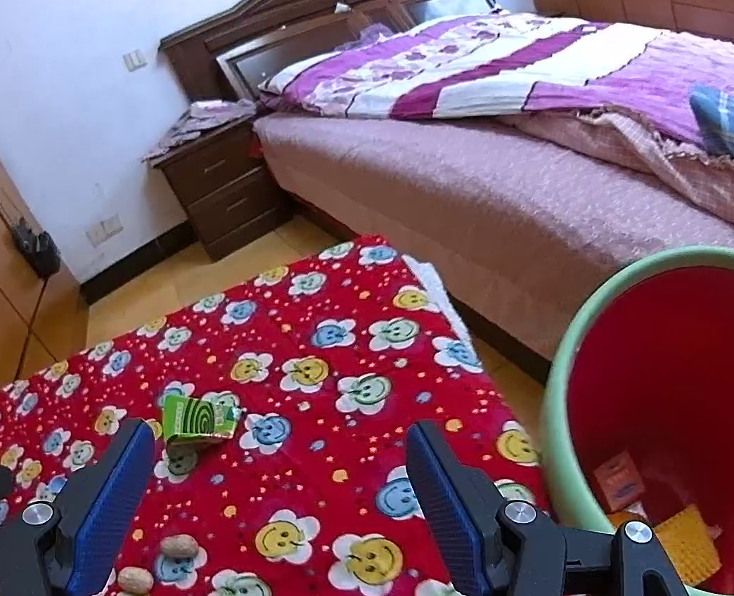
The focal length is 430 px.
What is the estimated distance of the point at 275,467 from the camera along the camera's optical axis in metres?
0.259

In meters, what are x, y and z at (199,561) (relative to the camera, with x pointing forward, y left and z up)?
(0.210, 0.093, -0.159)

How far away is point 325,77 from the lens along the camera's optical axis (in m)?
1.517

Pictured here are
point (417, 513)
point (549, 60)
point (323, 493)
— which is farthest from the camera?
point (549, 60)

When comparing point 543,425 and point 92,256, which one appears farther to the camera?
point 92,256

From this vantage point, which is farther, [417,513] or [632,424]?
[632,424]

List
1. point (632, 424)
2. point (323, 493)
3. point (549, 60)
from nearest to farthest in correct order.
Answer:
point (323, 493)
point (632, 424)
point (549, 60)

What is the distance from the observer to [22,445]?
0.331m

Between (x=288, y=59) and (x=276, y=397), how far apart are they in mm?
1903

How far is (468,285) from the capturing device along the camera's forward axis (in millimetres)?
879

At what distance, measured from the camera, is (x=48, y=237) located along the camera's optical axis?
4.435 ft

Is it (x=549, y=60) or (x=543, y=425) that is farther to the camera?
(x=549, y=60)

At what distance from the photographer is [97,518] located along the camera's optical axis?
0.064m

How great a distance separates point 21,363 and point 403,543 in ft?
3.996

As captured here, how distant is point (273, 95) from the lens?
5.448ft

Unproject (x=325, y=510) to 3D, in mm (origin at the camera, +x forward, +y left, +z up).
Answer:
(225, 19, -120)

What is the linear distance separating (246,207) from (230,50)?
781mm

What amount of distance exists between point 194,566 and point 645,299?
344 millimetres

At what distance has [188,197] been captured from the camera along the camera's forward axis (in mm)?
1620

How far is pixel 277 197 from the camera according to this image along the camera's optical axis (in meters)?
1.796

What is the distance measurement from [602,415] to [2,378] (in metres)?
1.197

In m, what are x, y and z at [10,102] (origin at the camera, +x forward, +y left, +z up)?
(1.282, 1.506, 0.904)

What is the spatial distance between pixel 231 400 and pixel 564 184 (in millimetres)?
599
